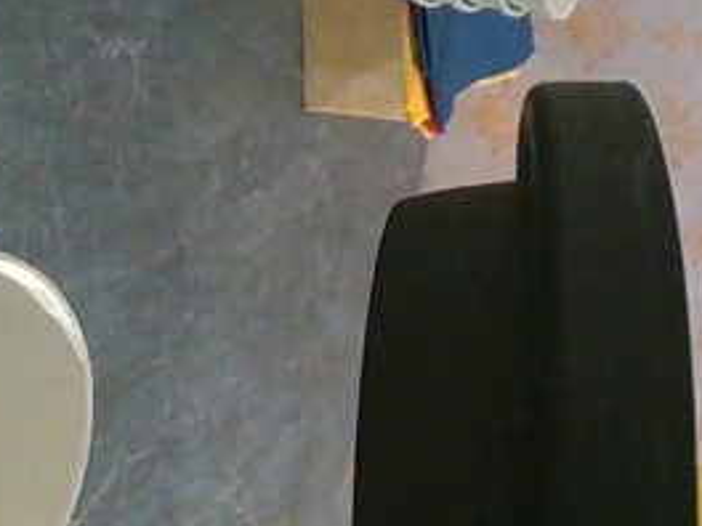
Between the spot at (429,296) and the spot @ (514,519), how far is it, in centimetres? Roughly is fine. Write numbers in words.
Two centimetres.
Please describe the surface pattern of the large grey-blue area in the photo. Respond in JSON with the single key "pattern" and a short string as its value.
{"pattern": "mottled, with faint marble-like veins"}
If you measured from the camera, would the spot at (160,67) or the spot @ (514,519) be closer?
The spot @ (514,519).
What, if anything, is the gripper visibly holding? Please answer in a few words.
Nothing is visibly held.
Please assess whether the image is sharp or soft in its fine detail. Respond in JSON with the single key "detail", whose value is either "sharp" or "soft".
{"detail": "soft"}
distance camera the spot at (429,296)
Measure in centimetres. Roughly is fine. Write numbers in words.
Eight centimetres.
